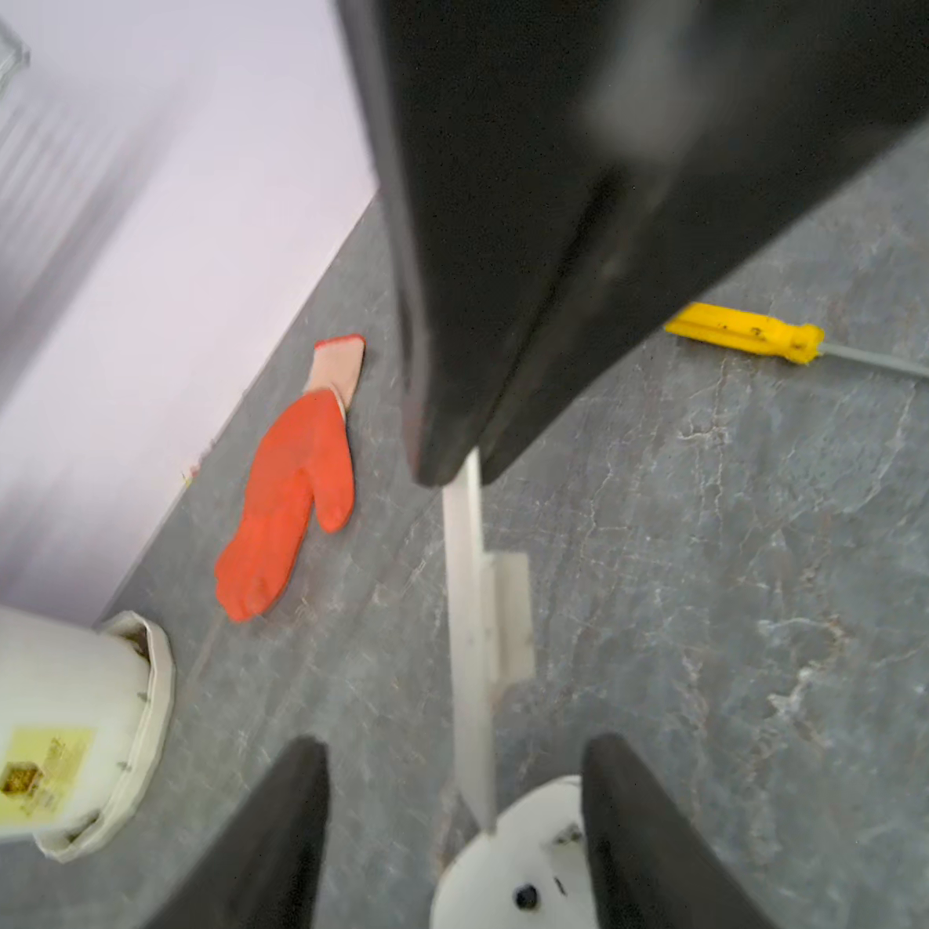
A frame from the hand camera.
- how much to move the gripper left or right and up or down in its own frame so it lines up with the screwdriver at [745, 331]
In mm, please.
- The gripper should go 135 millimetres right and 30 millimetres up.
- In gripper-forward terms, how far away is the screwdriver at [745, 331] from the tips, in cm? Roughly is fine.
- The screwdriver at [745, 331]: 18 centimetres.
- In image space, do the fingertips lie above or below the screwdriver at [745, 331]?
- The fingertips appear below the screwdriver at [745, 331] in the frame.
